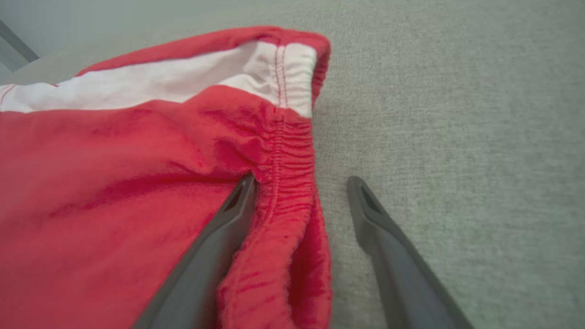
Need depth of the surface at (148, 64) from the camera. In centimetres, please.
Roughly 13.2 cm.
Distance of the surface at (242, 199) from the lens in centimetres?
Roughly 8.9 cm.
Can you tell how far the surface at (146, 107) is from the camera in centimetres?
Roughly 12.5 cm.
What's the depth to the surface at (215, 152) in centimetres?
Roughly 10.2 cm.
Not the pixel distance, the real one: how far is the surface at (242, 199) from the surface at (245, 141) in centimetres?
Roughly 2.5 cm.
For this image, determine the depth of the surface at (392, 26). In centimetres, please.
Roughly 15.5 cm.
Give me the direct distance from the surface at (215, 152) to the surface at (392, 26). In centimetres, please.
Roughly 14.7 cm.
Could you estimate how far the surface at (355, 21) is from the camera in centimetres?
Roughly 17.1 cm.
